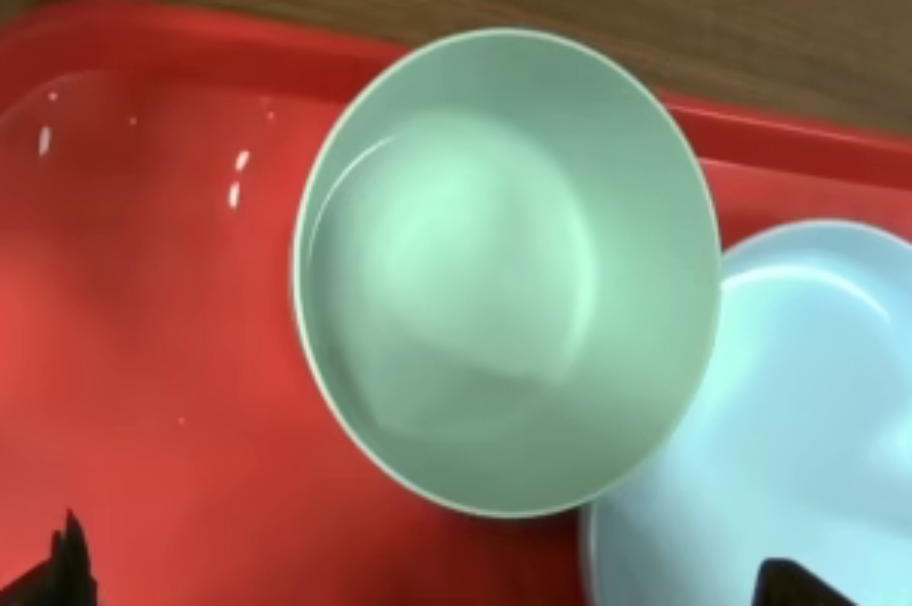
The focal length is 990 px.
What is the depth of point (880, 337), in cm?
34.8
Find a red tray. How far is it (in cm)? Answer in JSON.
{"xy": [101, 395], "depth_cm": 24.7}
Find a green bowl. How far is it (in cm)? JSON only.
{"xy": [504, 240], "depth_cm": 29.2}
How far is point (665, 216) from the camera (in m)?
0.274
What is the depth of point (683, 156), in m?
0.262
